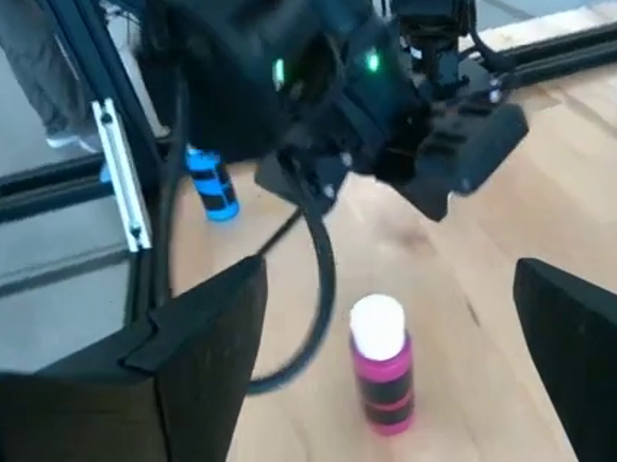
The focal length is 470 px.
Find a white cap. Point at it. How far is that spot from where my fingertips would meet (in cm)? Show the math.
Where the fingertips would meet: at (397, 278), depth ≈ 10.9 cm
White cap: at (377, 315), depth ≈ 23.9 cm
Ahead = object depth - fingertip depth = 23.9 - 10.9 = 13.0 cm
Right of the fingertips ≈ 0.3 cm
Down from the fingertips ≈ 4.1 cm
Total distance = √(ahead² + right² + down²) = √(13.0² + 0.3² + 4.1²) = 13.6 cm
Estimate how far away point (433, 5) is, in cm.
49.8
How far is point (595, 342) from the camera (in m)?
0.077
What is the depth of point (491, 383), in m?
0.305
